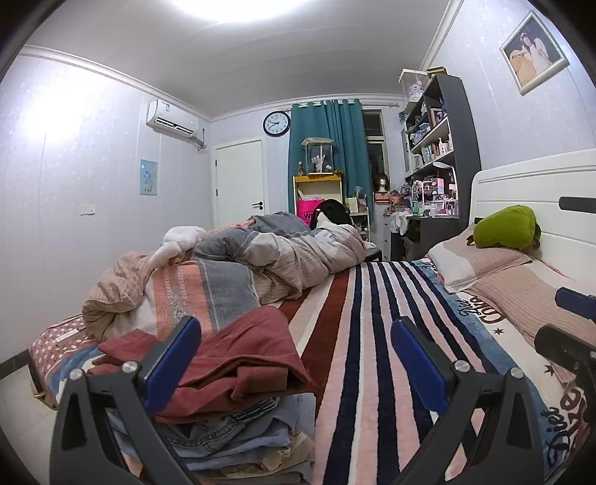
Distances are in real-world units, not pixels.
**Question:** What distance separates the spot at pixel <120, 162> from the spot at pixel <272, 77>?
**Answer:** 203 cm.

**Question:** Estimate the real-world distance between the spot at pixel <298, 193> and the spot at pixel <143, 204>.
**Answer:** 198 cm.

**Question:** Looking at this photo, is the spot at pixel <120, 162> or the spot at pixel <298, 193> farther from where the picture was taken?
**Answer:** The spot at pixel <298, 193>.

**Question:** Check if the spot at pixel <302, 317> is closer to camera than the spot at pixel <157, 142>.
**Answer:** Yes.

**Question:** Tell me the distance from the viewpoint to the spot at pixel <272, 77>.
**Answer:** 224 cm.

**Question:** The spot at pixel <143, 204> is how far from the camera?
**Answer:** 208 cm.

